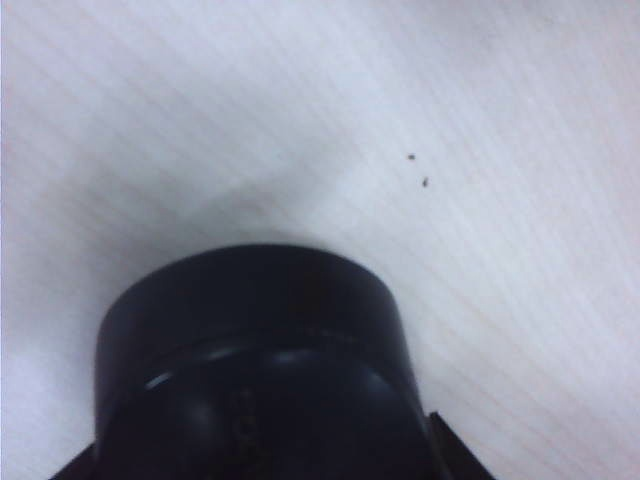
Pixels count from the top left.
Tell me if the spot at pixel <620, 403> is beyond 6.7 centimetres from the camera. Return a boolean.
True
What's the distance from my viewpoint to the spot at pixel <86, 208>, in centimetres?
About 9.3 centimetres.
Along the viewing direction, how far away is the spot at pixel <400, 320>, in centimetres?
Depth: 10.1 centimetres.
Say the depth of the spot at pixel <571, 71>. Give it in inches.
Maybe 3.8 inches.
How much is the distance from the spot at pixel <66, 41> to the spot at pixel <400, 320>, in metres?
They're about 0.086 metres apart.
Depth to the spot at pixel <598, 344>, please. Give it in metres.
0.117 metres, roughly.
